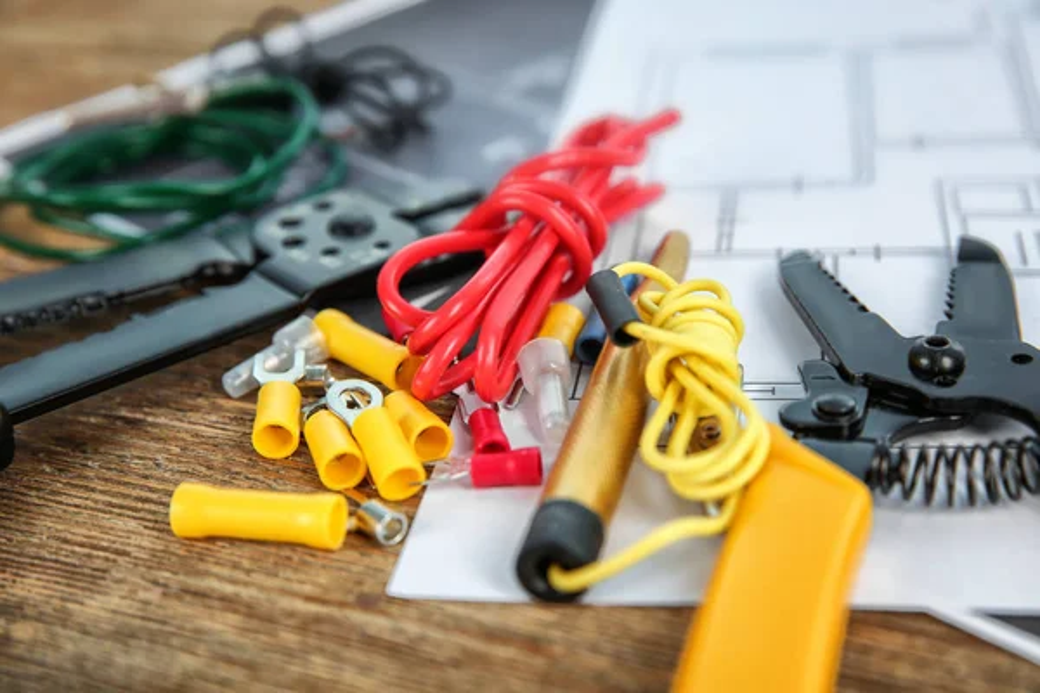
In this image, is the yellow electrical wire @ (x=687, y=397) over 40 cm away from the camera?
no
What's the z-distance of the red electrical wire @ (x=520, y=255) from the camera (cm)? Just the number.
29.2
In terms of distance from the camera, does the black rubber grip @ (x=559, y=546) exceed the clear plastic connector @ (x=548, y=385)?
no
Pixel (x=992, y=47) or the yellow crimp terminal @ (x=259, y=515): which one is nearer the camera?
yellow crimp terminal @ (x=259, y=515)
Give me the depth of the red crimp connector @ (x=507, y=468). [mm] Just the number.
263
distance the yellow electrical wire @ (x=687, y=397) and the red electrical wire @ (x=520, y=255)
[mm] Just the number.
49
